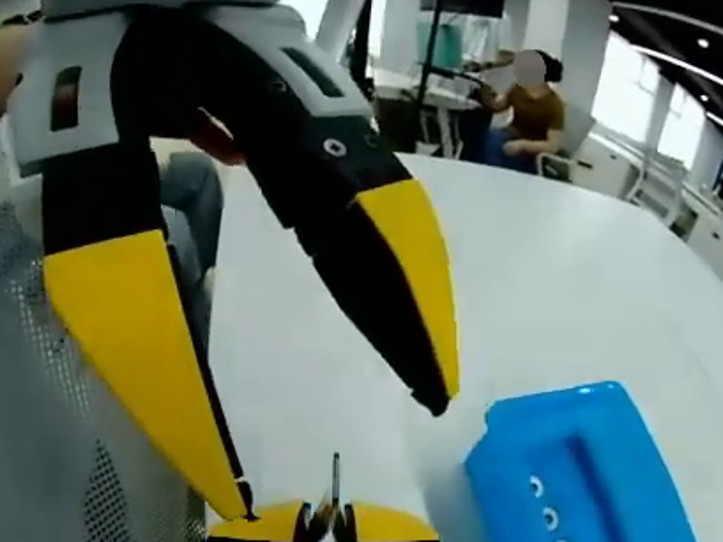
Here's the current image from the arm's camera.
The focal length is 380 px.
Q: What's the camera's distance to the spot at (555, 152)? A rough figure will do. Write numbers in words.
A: one thousand eight hundred thirty-seven millimetres
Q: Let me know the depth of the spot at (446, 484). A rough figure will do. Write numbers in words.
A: one hundred eighty-six millimetres
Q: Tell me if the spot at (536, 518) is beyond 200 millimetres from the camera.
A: no
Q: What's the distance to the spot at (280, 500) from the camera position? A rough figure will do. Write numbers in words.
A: one hundred sixty-two millimetres
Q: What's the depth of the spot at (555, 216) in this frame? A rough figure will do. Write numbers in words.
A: five hundred eighty-nine millimetres
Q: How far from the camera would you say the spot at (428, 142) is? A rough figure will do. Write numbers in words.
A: two thousand three hundred sixty-one millimetres
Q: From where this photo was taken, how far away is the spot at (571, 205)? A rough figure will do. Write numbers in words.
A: six hundred seventy-two millimetres
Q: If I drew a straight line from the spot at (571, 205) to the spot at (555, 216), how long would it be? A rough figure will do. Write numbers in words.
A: one hundred thirty millimetres
